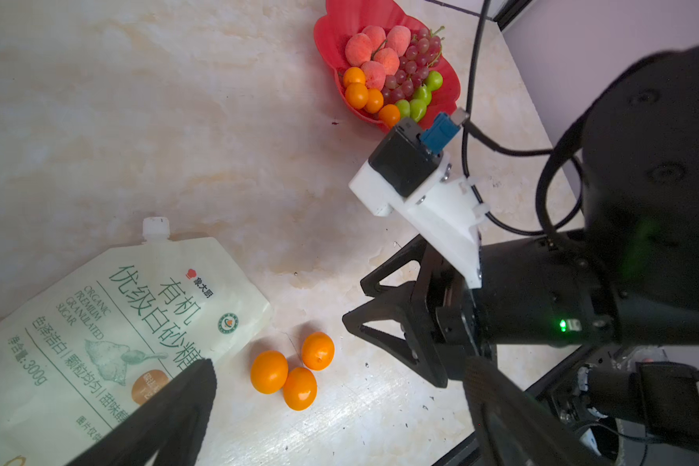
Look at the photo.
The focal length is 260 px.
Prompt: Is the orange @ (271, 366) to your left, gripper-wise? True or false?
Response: true

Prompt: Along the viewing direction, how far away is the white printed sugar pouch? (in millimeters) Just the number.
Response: 230

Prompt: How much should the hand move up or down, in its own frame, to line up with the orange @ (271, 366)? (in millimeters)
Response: down: 122

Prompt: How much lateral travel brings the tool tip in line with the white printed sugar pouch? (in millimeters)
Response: left: 151

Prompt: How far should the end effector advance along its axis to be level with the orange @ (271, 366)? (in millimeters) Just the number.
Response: 95

